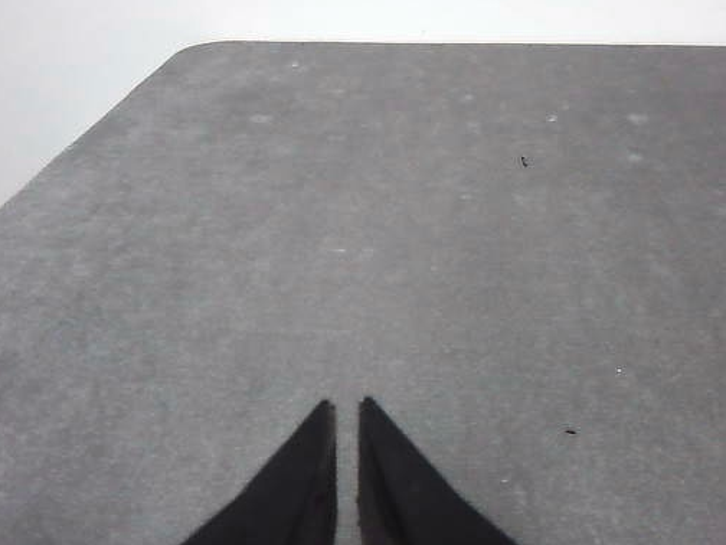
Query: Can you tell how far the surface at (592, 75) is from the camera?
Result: Roughly 0.60 metres
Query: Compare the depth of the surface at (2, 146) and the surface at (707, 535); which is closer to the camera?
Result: The surface at (707, 535)
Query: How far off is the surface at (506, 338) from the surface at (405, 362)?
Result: Roughly 0.05 metres
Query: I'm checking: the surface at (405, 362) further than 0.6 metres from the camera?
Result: No
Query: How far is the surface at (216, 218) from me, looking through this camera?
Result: Roughly 0.40 metres
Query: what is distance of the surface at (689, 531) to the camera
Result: Roughly 0.23 metres
